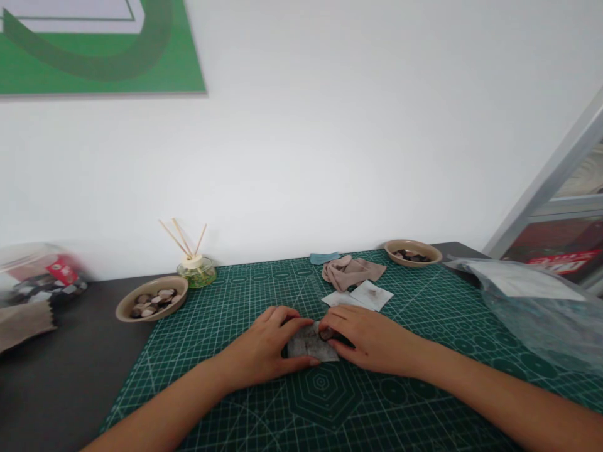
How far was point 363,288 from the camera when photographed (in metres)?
0.395

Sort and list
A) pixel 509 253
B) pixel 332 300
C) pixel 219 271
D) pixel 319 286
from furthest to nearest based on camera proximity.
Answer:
1. pixel 509 253
2. pixel 219 271
3. pixel 319 286
4. pixel 332 300

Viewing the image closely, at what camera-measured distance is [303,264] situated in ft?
1.566

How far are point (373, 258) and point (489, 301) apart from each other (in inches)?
8.36

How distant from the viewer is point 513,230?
57.9 centimetres

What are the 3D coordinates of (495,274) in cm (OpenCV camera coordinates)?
(35.9, 12.0, 39.2)

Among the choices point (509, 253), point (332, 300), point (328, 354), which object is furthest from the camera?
point (509, 253)

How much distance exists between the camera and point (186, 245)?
382 millimetres

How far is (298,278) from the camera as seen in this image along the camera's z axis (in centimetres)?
42.9

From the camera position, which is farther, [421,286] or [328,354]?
[421,286]

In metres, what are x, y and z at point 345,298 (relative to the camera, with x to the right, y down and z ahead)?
(0.080, 0.180, 0.372)

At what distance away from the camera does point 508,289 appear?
13.94 inches

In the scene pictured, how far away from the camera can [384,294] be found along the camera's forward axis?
38.6 centimetres

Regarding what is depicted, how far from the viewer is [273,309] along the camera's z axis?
30.5 centimetres

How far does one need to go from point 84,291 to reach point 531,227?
1638mm

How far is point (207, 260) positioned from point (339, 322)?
29.8 centimetres

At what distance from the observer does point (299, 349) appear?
279 mm

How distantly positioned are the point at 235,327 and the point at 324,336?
14.2 centimetres

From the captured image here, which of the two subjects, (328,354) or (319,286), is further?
(319,286)

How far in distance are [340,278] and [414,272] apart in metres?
0.184

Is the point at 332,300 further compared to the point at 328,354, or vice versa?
the point at 332,300

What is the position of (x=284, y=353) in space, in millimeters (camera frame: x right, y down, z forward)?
(-25, 243, 276)

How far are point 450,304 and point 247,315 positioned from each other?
35.7 cm
